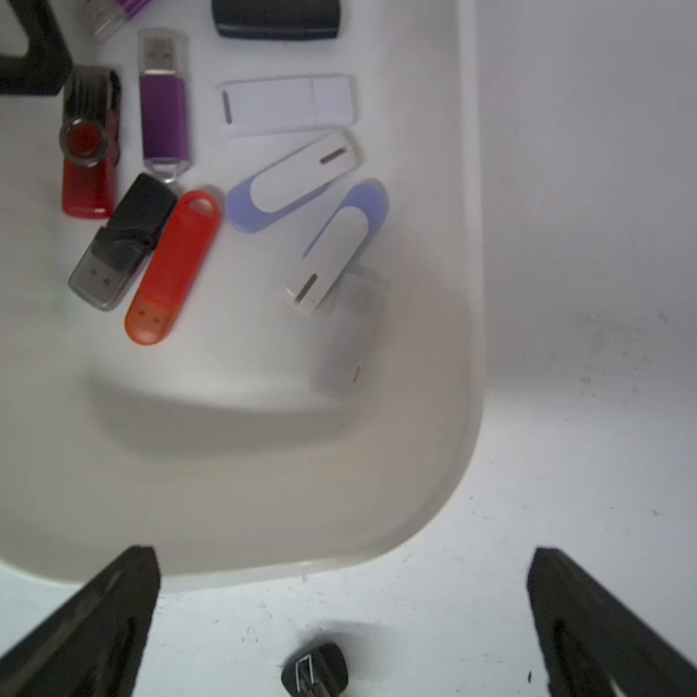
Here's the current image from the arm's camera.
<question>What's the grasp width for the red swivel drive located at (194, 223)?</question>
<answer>roughly 19 millimeters</answer>
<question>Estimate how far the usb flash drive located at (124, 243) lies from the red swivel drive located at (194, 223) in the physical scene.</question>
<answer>roughly 30 millimeters</answer>
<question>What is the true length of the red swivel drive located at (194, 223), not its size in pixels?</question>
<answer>roughly 65 millimeters</answer>
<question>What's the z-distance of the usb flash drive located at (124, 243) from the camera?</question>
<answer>roughly 162 millimeters</answer>
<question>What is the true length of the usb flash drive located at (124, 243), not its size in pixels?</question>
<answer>roughly 56 millimeters</answer>
